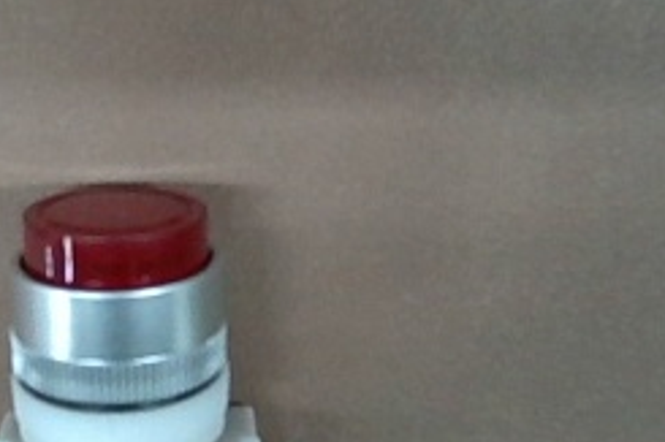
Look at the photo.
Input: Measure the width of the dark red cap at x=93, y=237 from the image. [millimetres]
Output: 23 millimetres
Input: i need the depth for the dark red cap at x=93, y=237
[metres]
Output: 0.128 metres
